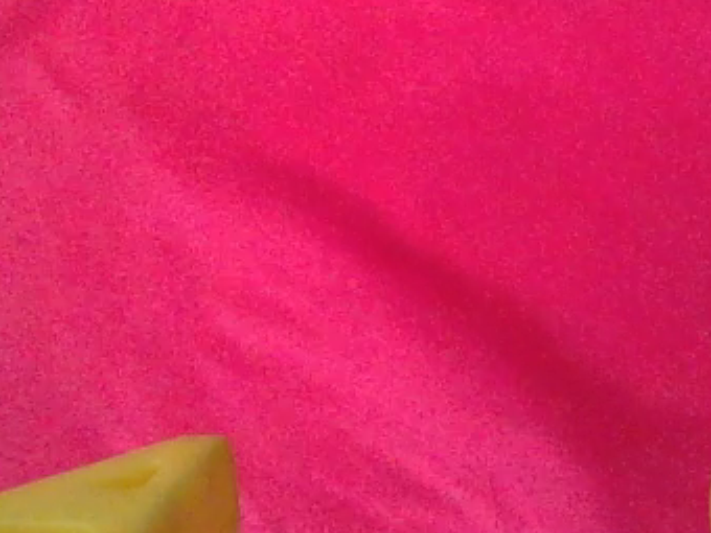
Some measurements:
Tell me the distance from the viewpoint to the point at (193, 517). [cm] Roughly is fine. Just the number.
9
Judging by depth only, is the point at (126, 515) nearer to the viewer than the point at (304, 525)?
yes
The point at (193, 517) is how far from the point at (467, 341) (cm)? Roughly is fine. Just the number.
17
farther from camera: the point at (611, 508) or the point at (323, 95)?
point at (323, 95)
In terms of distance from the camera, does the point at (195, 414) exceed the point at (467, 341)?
yes
